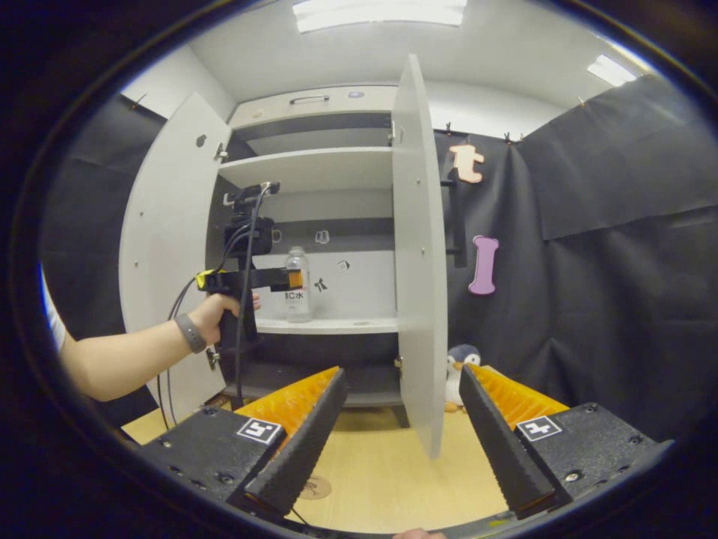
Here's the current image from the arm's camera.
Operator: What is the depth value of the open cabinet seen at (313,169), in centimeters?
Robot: I'd say 58.8 cm.
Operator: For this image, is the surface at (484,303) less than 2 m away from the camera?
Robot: Yep.
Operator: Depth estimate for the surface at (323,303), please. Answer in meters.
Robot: 0.795 m, roughly.
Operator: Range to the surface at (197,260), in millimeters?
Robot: The depth is 483 mm.
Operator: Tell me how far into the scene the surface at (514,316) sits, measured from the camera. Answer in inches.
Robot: Looks like 37.3 in.
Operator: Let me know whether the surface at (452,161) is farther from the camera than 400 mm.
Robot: Yep.
